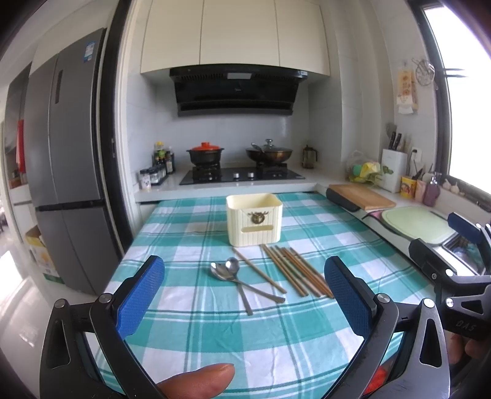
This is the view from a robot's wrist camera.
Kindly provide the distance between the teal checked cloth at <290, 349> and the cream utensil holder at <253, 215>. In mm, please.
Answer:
About 365 millimeters, straight-line.
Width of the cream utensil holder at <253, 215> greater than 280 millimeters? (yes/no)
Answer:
no
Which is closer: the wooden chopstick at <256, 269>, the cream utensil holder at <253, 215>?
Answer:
The wooden chopstick is closer to the camera.
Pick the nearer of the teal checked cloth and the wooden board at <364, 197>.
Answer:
Looks like the teal checked cloth.
